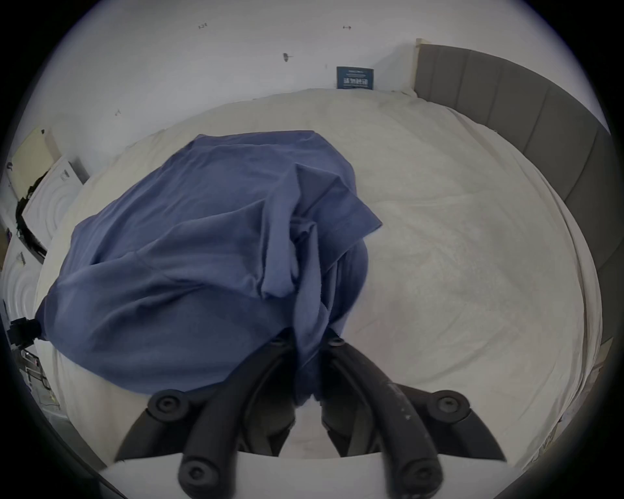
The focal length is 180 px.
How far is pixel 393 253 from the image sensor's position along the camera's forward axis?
0.426 feet

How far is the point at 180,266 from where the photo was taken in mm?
127

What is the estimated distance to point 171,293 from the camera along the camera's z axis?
4.77 inches

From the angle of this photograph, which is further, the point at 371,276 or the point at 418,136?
the point at 418,136

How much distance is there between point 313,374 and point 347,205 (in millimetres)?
112

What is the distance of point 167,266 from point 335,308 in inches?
5.59

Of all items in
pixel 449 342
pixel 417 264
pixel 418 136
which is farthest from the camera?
pixel 418 136

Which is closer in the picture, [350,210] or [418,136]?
[350,210]

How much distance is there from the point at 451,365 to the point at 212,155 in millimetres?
332

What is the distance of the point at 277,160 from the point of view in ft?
0.621

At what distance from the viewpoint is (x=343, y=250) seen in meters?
0.119

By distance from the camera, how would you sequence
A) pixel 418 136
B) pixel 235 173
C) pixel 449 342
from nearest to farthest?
pixel 449 342 < pixel 235 173 < pixel 418 136

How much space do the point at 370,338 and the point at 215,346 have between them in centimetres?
10.3

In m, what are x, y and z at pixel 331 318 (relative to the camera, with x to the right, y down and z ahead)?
(0.012, 0.043, 0.111)

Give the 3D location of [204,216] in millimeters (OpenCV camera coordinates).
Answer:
(-105, -33, 159)

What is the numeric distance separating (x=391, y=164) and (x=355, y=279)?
0.153 meters

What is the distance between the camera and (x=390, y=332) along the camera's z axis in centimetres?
10.3

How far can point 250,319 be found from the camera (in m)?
0.115

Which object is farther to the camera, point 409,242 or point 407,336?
point 409,242

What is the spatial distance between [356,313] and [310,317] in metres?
0.032

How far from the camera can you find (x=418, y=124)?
10.96 inches

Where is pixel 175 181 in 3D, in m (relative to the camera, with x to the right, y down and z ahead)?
(-0.188, -0.094, 0.196)

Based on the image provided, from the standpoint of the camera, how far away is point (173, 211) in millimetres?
168
